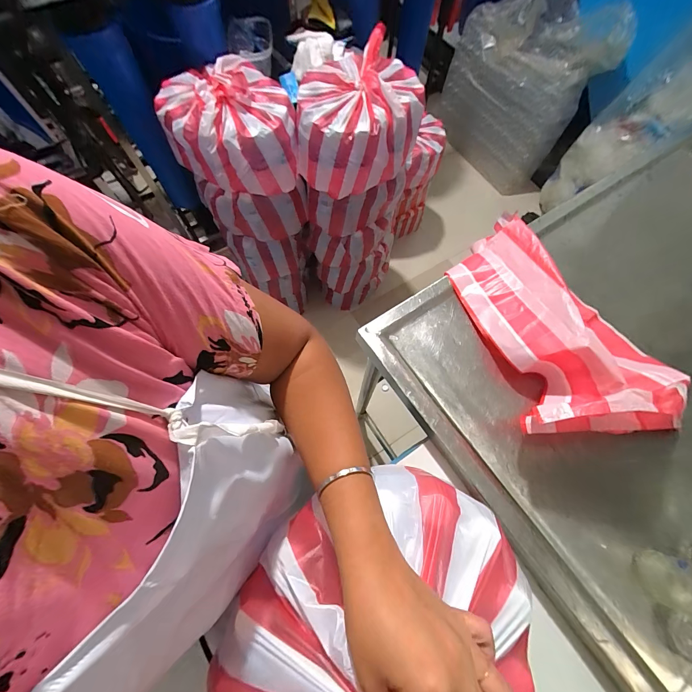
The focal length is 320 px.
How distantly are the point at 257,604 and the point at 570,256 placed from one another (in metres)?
0.724

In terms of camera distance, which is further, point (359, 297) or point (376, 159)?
point (359, 297)

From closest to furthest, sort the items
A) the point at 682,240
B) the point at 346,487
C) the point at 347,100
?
the point at 346,487, the point at 682,240, the point at 347,100

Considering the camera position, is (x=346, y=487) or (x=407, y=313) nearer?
(x=346, y=487)

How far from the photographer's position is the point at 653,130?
1.299 meters

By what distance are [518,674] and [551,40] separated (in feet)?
6.881

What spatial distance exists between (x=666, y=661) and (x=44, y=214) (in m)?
0.738

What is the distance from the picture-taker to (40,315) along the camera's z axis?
0.146 metres

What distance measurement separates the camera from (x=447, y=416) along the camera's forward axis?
1.615 feet

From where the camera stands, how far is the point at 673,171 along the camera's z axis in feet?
2.660

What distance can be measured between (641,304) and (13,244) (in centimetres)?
88.4

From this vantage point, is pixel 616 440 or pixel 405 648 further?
pixel 616 440

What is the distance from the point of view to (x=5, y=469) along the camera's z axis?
5.29 inches

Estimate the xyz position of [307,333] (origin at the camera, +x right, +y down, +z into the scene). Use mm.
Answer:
(-40, -13, 329)

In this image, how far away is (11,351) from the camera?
0.139 m

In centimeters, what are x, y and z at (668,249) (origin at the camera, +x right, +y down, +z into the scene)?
(58.7, -17.5, 57.6)

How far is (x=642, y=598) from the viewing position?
0.420 meters

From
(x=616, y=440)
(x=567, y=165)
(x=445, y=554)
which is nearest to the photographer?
(x=445, y=554)

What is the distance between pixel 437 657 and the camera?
0.201 metres

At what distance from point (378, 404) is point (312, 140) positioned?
1.003m

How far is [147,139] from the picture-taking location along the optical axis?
0.985 metres

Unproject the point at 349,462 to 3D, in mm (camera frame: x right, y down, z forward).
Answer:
(3, 104, 283)

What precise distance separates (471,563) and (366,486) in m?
0.122
